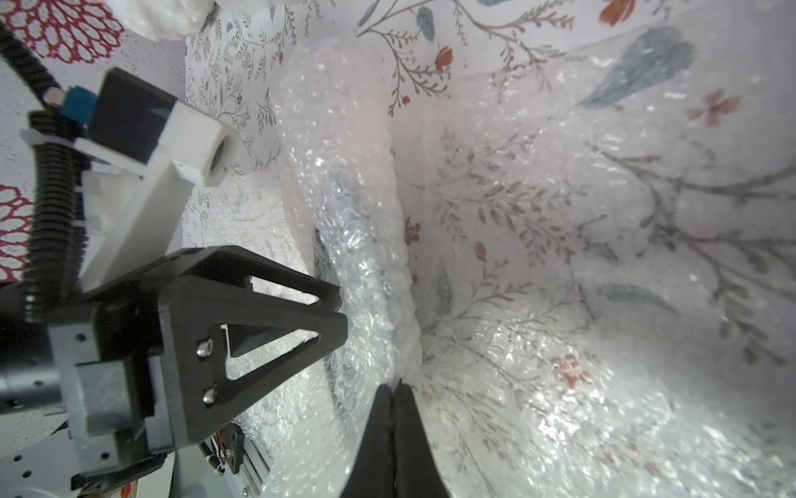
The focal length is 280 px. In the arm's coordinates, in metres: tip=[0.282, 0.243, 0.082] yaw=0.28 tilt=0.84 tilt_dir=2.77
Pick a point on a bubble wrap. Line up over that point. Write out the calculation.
Bubble wrap: pixel (560, 258)
Going straight down, the gripper lands at: (485, 348)
Error right in the picture ~ 0.035 m
Error up in the picture ~ 0.045 m
Picture right, in the arm's axes = (cos(yaw), sin(yaw)) = (cos(0.28), sin(0.28)) = (0.961, 0.276)
Picture up, in the arm's axes = (-sin(yaw), cos(yaw)) = (-0.276, 0.961)
Move = error right * picture right + error up * picture up = 0.035 * (0.961, 0.276) + 0.045 * (-0.276, 0.961) = (0.021, 0.053) m
Goal = tip + move = (0.282, 0.243) + (0.021, 0.053) = (0.303, 0.296) m
Distance to move = sqrt(0.021**2 + 0.053**2) = 0.057 m
Lined up already (within 0.02 m)? 0.057 >= 0.02, so no
